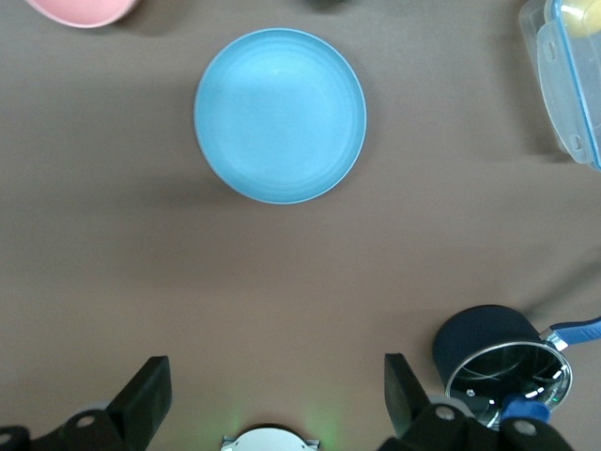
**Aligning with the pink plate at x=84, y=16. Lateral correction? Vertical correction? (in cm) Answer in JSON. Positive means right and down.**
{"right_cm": -21.2, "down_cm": -25.2}

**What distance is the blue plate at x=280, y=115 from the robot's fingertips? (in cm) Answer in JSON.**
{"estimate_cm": 33.6}

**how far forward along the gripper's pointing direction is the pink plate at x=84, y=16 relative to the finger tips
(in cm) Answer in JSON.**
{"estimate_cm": 24.2}

